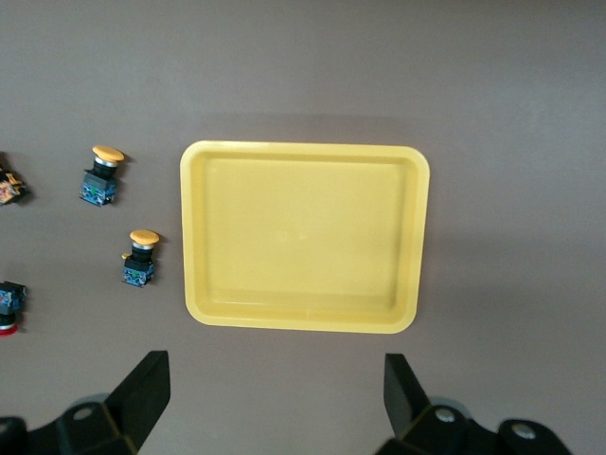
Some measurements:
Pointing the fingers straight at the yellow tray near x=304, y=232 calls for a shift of 0.5 inches right and 0.4 inches up.
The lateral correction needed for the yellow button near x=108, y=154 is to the left.
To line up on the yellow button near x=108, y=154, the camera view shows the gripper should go up.
